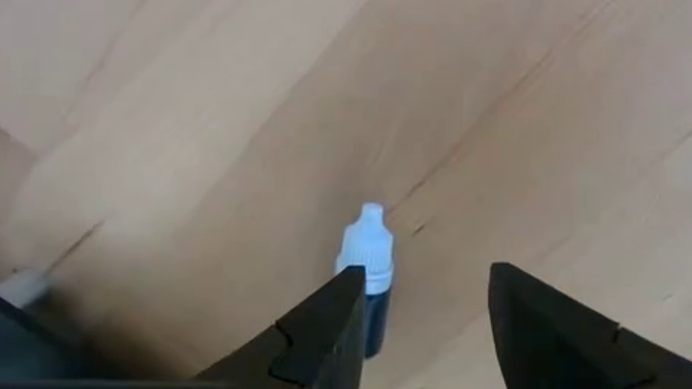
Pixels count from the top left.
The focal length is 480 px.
In camera coordinates, pixel x=354, y=178 has a depth of 0.149 meters.
The straight-line distance between pixel x=111, y=191 and pixel x=42, y=271 is 0.040 meters.
The estimated distance from pixel x=453, y=210 to pixel x=160, y=8 is 0.105 meters.
The camera depth at pixel x=453, y=210 is 0.150 meters.
